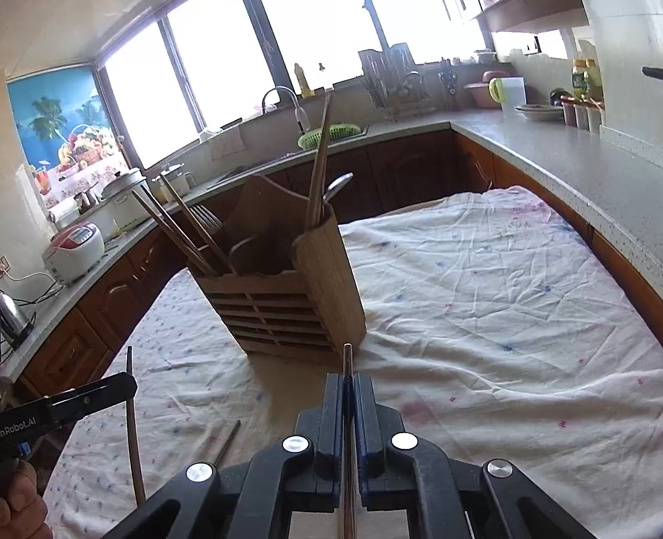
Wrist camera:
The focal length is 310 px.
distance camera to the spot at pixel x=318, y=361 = 295 mm
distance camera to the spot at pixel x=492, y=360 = 224 mm
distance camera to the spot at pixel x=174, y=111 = 1734 mm
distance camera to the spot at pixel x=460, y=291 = 311 mm
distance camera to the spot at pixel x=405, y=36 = 1380 mm
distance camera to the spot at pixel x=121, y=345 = 1019 mm
